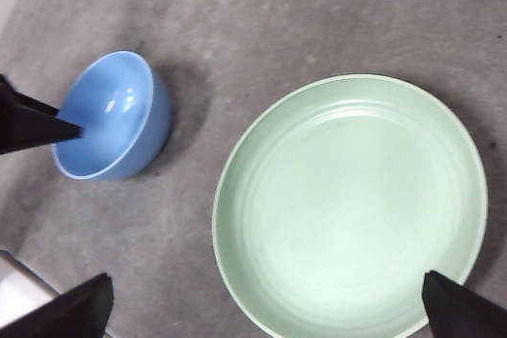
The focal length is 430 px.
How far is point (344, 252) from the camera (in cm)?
31.1
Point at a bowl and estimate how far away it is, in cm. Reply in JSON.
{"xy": [111, 115], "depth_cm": 48.5}
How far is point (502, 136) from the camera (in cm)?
29.0
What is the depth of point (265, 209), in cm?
35.3
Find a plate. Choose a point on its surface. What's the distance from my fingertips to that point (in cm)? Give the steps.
Where the fingertips would meet: pixel (271, 285), depth: about 12.3 cm
Plate: pixel (347, 207), depth: about 32.1 cm
Ahead = object depth - fingertip depth = 32.1 - 12.3 = 19.8 cm
Right of the fingertips: about 5.8 cm
Down from the fingertips: about -1.0 cm
Straight-line distance = sqrt(ahead^2 + right^2 + down^2) = sqrt(19.8^2 + 5.8^2 + (-1.0)^2) = 20.7 cm
